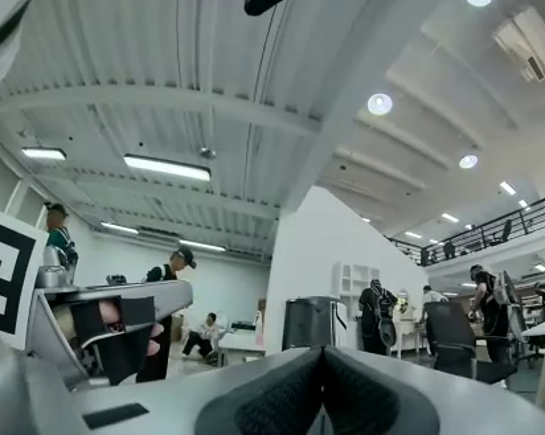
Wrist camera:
**What's the depth of pixel <345, 196> in this frame?
[A] 7.74 meters
[B] 4.32 meters
[C] 13.85 meters
[D] 2.41 meters**
[A]

**Camera distance of pixel <335, 315>?
[A] 0.49 meters
[B] 1.03 meters
[C] 2.17 meters**
[C]

**How far away does pixel <163, 271> sit from the point where this was shot?
[A] 2.93 meters
[B] 1.99 meters**
[B]

